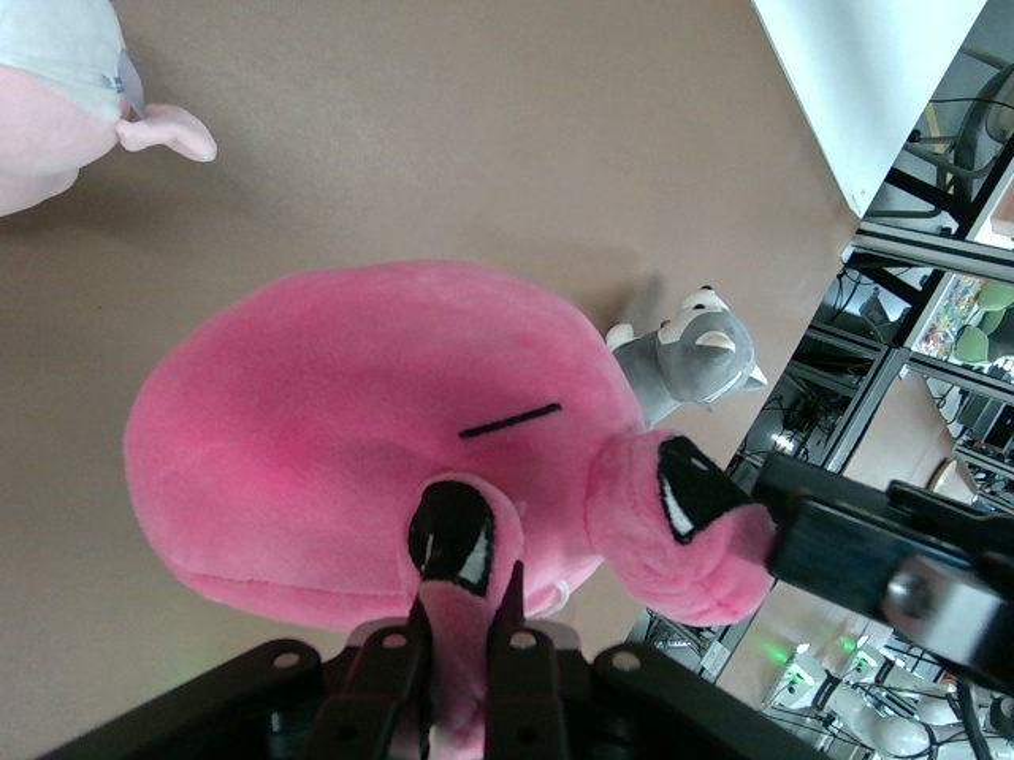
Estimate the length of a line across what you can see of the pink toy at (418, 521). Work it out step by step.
Actual size ≈ 12.4 cm
Endpoints: (309, 623), (606, 347)
Apparent size = √((606 - 309)² + (623 - 347)²) = 405 px
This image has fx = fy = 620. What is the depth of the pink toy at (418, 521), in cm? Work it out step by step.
Depth = focal length × actual size / apparent size = 620 × 12.4 / 405 = 19.0 cm
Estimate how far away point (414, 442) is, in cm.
17.5
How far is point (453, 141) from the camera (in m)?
0.516
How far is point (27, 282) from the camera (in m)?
0.371
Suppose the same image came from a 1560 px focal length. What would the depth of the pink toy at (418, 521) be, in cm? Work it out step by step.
Depth = focal length × actual size / apparent size = 1560 × 12.4 / 405 = 47.8 cm
